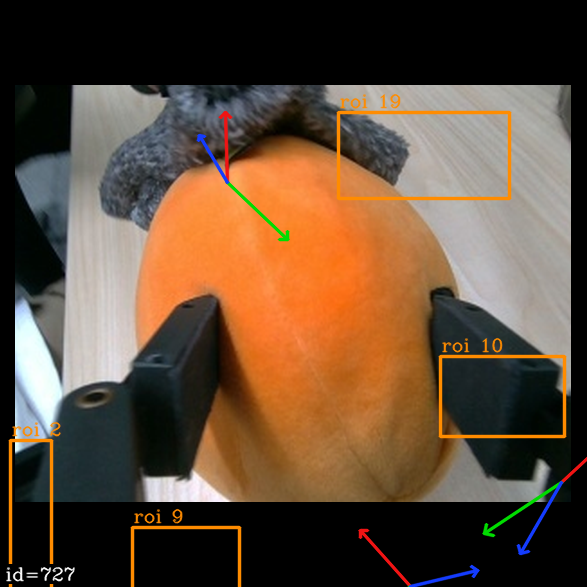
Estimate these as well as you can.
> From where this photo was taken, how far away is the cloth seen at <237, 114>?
0.104 metres
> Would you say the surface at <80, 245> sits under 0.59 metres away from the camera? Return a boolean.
True
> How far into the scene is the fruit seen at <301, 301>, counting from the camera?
0.084 metres
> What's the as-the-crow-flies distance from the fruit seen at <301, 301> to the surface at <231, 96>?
0.059 metres
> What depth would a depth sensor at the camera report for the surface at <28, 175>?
1.540 metres
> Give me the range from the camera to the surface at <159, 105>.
0.371 metres
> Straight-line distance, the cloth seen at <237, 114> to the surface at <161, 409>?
0.078 metres
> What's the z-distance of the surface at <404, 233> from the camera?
0.101 metres
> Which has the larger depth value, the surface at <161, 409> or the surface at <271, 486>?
The surface at <271, 486>
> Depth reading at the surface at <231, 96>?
0.101 metres
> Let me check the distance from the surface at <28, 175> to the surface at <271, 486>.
1.870 metres
